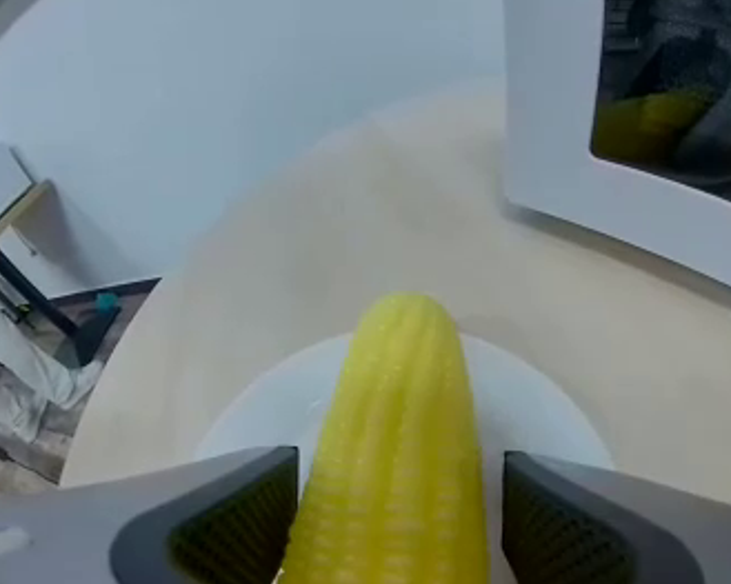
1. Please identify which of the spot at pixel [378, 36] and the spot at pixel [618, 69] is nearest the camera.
the spot at pixel [618, 69]
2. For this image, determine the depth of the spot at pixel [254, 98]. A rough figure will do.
0.91 metres
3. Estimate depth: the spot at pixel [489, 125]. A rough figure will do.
0.31 metres
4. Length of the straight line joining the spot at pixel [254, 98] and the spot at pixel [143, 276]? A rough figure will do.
1.12 metres
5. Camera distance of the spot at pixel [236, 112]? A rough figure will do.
0.95 metres
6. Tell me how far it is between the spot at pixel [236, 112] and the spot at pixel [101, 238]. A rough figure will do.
1.00 metres
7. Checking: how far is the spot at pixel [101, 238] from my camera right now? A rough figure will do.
1.39 metres
